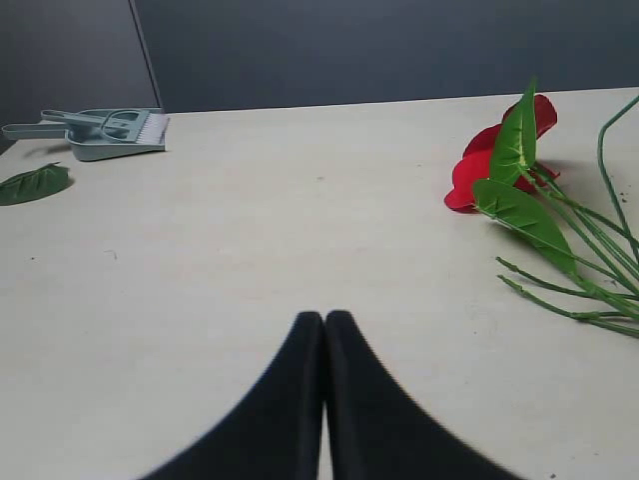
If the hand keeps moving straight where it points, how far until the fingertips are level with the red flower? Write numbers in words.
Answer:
Three hundred seventeen millimetres.
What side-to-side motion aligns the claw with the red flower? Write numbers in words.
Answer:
One hundred thirty-nine millimetres to the right.
